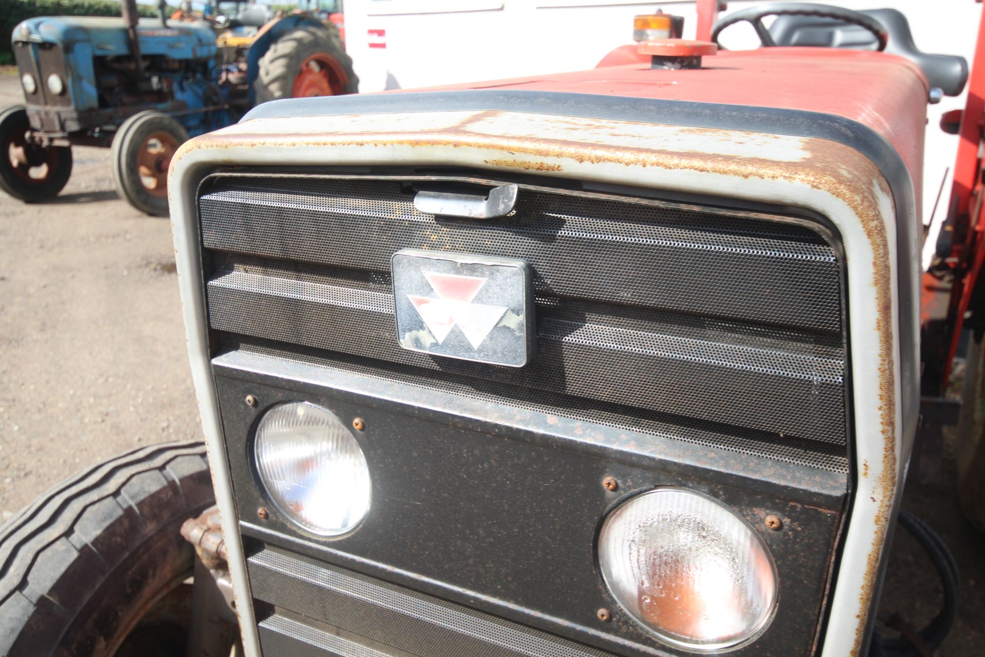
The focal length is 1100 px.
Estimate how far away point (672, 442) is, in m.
0.817
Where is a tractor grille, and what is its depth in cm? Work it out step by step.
Pixel: (598, 304)
Edges: (204, 244), (844, 352)
Size in pixels = √((844 − 204)² + (352 − 244)²) = 649 px
Actual size ≈ 47.7 cm
Depth = focal length × actual size / size in pixels = 1100 × 47.7 / 649 = 80.8 cm
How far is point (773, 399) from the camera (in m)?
0.769
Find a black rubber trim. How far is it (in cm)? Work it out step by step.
Pixel: (684, 118)
Edges: (255, 109), (915, 221)
Size in pixels = √((915 − 255)² + (221 − 109)²) = 669 px
Actual size ≈ 49.8 cm
Depth = focal length × actual size / size in pixels = 1100 × 49.8 / 669 = 81.9 cm
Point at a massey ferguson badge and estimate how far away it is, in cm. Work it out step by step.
Pixel: (464, 306)
Edges: (393, 283), (533, 328)
Size in pixels = √((533 − 393)² + (328 − 283)²) = 147 px
Actual size ≈ 11.1 cm
Depth = focal length × actual size / size in pixels = 1100 × 11.1 / 147 = 83.1 cm
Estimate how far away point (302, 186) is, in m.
0.896
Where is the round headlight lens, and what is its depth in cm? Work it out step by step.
Pixel: (688, 568)
Edges: (607, 517), (766, 621)
Size in pixels = √((766 − 607)² + (621 − 517)²) = 190 px
Actual size ≈ 14.5 cm
Depth = focal length × actual size / size in pixels = 1100 × 14.5 / 190 = 83.9 cm
